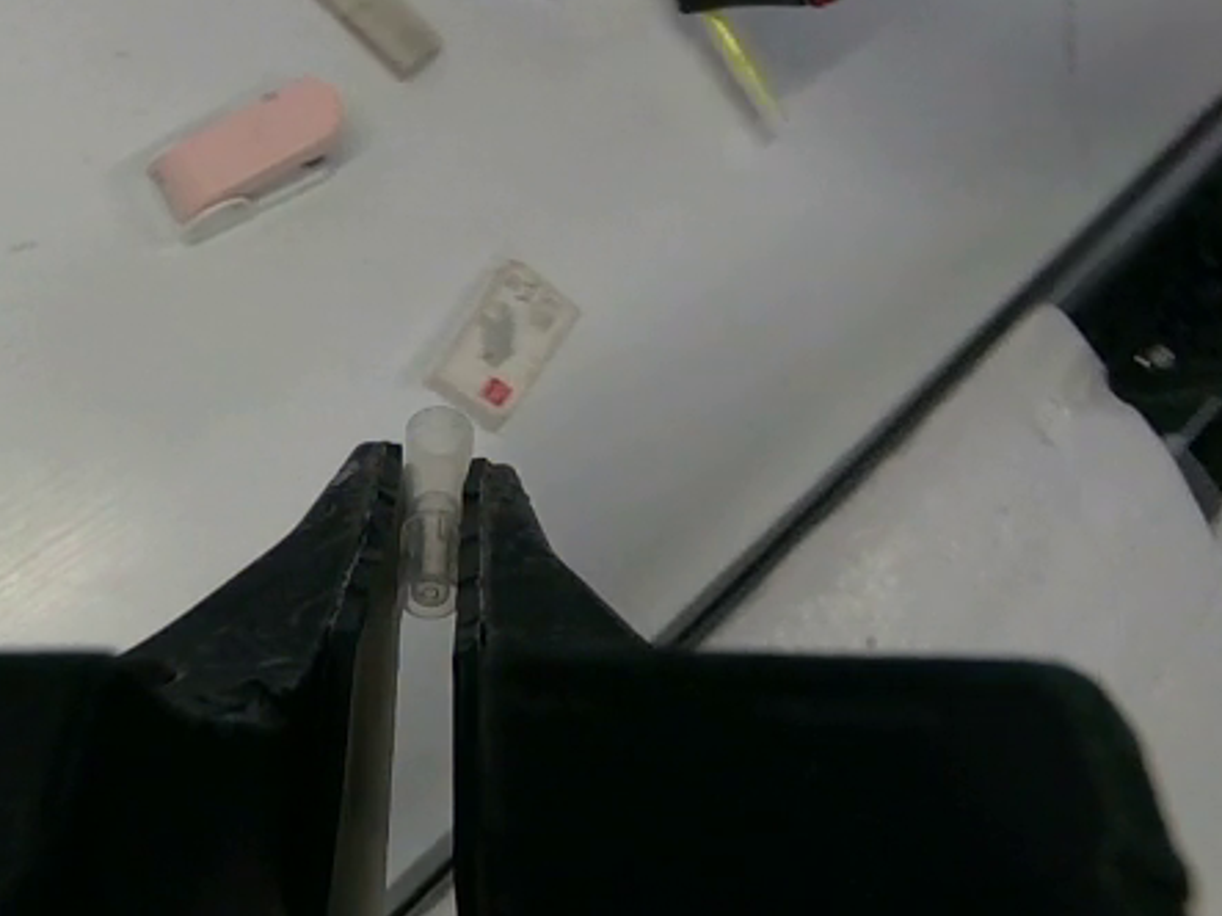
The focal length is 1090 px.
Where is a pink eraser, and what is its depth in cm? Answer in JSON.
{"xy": [263, 142], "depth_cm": 35.0}
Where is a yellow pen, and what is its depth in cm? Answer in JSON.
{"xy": [729, 45], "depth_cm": 44.8}
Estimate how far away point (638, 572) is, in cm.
39.2
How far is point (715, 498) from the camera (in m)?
0.407
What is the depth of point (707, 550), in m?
0.402
